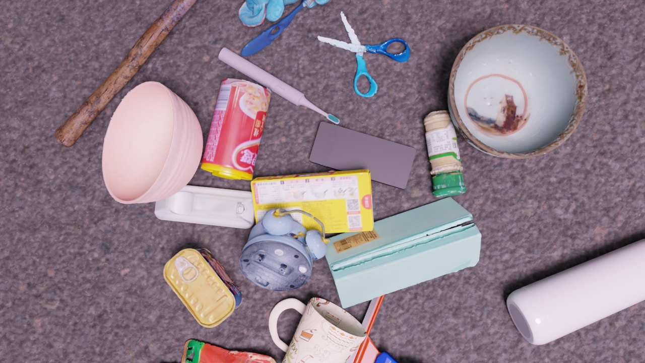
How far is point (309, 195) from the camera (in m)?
0.58
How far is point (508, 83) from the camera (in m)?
0.53
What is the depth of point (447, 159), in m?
0.58
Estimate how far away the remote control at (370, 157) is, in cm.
61.8
